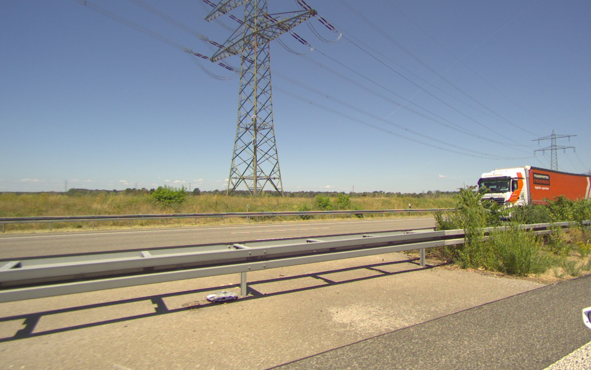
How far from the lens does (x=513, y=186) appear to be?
77.0ft

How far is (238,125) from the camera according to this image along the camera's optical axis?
152 ft

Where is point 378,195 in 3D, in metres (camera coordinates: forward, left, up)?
(37.54, -10.16, -1.20)

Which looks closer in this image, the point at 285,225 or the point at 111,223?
the point at 285,225

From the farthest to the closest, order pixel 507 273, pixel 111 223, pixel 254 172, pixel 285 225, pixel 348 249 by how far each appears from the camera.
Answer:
1. pixel 254 172
2. pixel 111 223
3. pixel 285 225
4. pixel 507 273
5. pixel 348 249

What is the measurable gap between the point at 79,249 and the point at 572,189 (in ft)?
123

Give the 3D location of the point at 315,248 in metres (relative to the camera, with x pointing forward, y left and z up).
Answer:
(5.03, -0.33, -1.00)

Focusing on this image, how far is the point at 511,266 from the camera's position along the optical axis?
582 cm

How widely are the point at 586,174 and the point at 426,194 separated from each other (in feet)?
54.2

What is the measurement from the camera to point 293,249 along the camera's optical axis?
4.47 metres

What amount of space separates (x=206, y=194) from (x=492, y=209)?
74.8 ft

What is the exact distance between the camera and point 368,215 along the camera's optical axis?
2911 cm

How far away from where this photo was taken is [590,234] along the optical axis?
333 inches

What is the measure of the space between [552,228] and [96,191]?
1059 inches

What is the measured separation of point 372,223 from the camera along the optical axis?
18.6 metres

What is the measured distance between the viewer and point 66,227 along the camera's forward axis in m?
17.5

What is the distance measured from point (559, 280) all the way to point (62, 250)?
39.0 ft

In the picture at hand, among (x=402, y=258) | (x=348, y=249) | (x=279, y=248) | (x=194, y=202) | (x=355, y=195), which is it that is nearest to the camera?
(x=279, y=248)

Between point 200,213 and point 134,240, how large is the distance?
10638 millimetres

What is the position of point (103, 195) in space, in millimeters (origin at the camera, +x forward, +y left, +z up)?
(23602, 14605, -808)

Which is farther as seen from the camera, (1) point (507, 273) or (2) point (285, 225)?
(2) point (285, 225)

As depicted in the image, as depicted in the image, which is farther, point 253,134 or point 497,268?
point 253,134

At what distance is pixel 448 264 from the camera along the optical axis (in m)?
6.34
